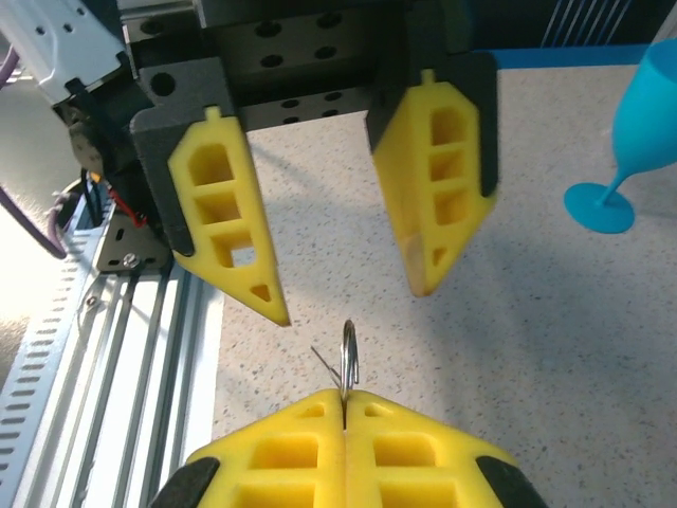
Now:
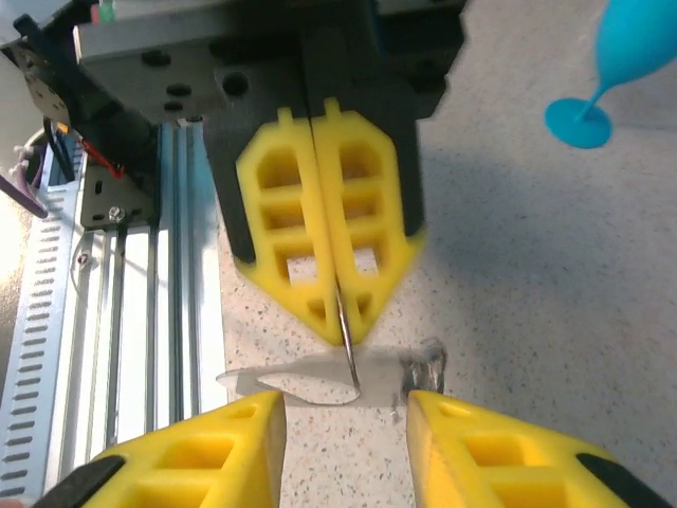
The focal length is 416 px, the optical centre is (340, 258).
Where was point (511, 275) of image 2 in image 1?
[522, 358]
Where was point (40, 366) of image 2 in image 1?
[28, 405]
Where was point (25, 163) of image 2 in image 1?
[60, 207]
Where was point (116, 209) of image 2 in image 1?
[132, 255]
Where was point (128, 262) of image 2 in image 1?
[134, 309]
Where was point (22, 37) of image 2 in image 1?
[71, 96]
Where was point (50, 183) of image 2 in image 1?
[77, 227]
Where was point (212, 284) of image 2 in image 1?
[211, 338]
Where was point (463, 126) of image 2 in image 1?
hidden
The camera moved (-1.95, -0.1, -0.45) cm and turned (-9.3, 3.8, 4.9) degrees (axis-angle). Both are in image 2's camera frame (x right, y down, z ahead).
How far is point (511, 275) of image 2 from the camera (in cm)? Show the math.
Match in image 1: (522, 358)
Lens distortion: small
Without the rotation = (522, 358) rotated by (9.3, -3.8, -4.9) degrees = (491, 273)
Parallax in x = 491 − 511 = -20 px
Pixels from centre = 491 − 340 = 151 px
Depth = (focal length × move right − pixels from centre × move ahead) ÷ parallax = (416 × (-1.95) − 151 × (-0.45)) ÷ (-20) = (-811.2 − (-67.95)) ÷ (-20) = -743.25 ÷ (-20) = 37.2 cm
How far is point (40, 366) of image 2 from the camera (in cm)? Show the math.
Match in image 1: (28, 405)
Lens distortion: small
Without the rotation = (28, 405) rotated by (9.3, -3.8, -4.9) degrees = (11, 365)
Parallax in x = 11 − 40 = -29 px
Pixels from centre = 11 − 340 = -329 px
Depth = (focal length × move right − pixels from centre × move ahead) ÷ parallax = (416 × (-1.95) − (-329) × (-0.45)) ÷ (-29) = (-811.2 − 148.05) ÷ (-29) = -959.25 ÷ (-29) = 33.1 cm
